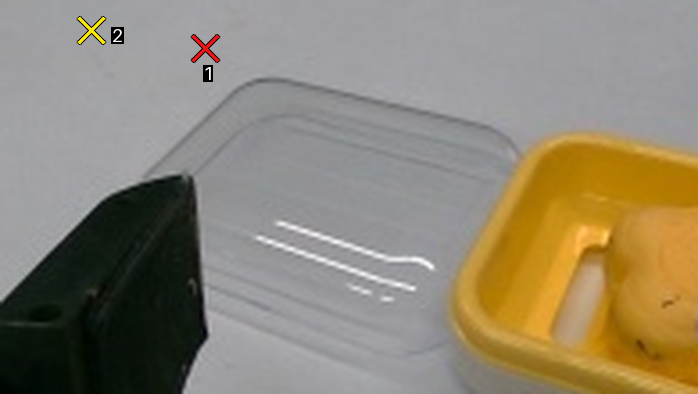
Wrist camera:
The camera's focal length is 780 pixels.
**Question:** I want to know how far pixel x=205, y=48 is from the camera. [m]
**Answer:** roughly 0.396 meters

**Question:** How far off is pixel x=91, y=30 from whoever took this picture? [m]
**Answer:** roughly 0.424 meters

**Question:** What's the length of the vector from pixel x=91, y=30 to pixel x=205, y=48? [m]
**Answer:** roughly 0.073 meters

